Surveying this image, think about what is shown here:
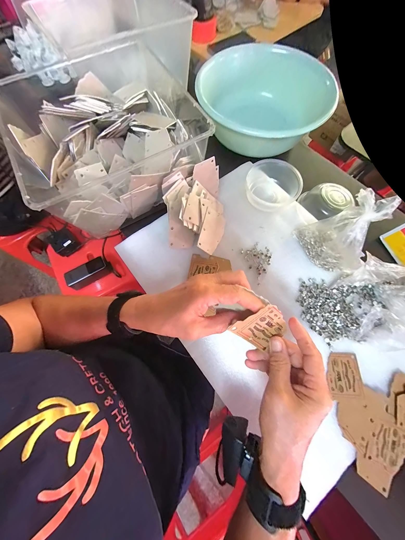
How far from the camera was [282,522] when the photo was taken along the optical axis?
175 millimetres

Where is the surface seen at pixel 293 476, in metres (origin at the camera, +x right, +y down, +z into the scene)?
(0.090, 0.203, 0.182)

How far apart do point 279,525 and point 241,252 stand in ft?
1.111

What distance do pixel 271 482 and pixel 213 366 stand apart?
0.145 metres

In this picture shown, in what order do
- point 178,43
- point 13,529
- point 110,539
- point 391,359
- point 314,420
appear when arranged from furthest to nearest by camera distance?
point 178,43, point 391,359, point 314,420, point 110,539, point 13,529

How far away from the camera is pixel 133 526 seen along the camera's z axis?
5.79 inches

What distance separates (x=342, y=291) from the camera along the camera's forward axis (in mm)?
340

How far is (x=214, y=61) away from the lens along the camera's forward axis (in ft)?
1.432

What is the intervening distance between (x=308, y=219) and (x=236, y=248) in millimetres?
173

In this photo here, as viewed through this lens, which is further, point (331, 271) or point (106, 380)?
point (331, 271)

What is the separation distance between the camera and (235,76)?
458mm

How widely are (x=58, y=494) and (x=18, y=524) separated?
0.87 inches

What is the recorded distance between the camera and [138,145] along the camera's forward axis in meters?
0.383

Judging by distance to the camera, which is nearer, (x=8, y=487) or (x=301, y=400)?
(x=8, y=487)

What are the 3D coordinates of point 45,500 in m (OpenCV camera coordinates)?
(-0.110, 0.160, 0.128)

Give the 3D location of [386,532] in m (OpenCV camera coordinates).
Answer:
(0.268, 0.384, 0.269)

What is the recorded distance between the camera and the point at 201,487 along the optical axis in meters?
0.839

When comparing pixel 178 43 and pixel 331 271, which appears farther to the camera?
pixel 178 43

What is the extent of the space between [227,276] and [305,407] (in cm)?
15.5

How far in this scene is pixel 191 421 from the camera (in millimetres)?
361

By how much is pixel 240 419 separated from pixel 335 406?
166mm

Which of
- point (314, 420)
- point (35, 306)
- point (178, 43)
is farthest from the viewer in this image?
point (178, 43)

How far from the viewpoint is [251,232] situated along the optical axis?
1.273 ft
